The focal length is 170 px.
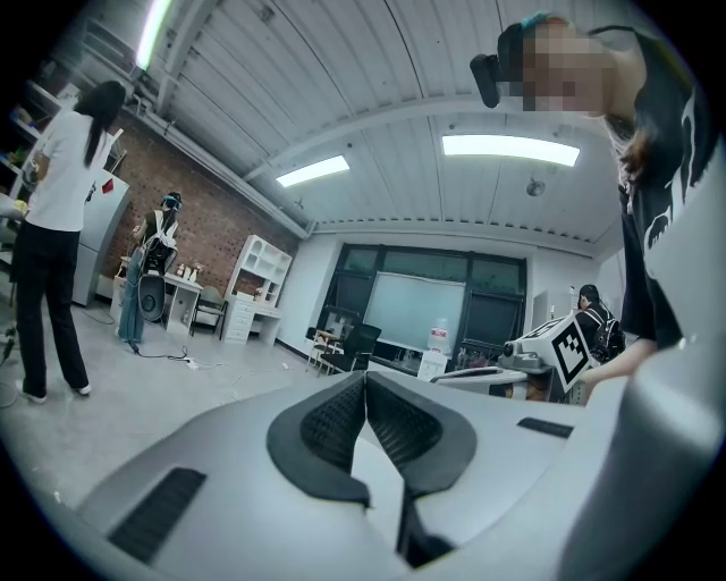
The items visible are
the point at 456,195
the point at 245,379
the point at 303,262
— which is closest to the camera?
the point at 245,379

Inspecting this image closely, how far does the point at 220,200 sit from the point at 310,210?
178.1 cm

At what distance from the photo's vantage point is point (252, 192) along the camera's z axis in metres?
2.461

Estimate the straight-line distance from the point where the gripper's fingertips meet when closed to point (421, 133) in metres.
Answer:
2.154

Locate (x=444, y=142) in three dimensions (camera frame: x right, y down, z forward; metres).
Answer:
(0.685, -1.245, 1.107)

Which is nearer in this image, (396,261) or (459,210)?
(459,210)

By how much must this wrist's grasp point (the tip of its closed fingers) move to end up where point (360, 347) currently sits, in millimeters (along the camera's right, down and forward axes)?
(-50, 767, 2204)

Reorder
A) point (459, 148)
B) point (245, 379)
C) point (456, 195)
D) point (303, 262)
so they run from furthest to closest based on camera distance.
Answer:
point (303, 262), point (456, 195), point (245, 379), point (459, 148)

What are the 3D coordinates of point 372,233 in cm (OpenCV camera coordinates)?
(18.0, -106.8, 317.0)

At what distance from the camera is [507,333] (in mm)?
2176

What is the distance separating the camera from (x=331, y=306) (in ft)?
11.592

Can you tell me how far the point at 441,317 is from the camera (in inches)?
105.10

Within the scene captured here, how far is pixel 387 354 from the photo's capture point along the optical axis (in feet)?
9.417

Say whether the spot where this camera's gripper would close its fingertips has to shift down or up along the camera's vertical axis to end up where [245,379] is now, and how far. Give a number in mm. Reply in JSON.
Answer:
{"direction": "down", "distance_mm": 939}

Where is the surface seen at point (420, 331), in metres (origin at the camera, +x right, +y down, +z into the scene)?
(0.959, 0.721, 2.755)

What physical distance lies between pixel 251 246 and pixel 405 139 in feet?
9.723

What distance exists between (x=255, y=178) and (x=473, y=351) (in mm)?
4833

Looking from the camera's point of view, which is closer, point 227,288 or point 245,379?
point 245,379

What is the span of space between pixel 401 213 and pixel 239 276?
3.211 m

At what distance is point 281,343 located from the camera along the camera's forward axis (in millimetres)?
3378

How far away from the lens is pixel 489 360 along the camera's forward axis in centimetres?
215.8

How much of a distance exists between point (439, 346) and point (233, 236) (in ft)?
12.663

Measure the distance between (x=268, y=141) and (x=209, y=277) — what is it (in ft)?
7.872

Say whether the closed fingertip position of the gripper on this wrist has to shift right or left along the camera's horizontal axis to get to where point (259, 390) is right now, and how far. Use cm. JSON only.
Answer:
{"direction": "left", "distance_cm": 107.2}

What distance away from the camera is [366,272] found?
3.486 m

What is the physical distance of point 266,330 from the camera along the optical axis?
3.261 m
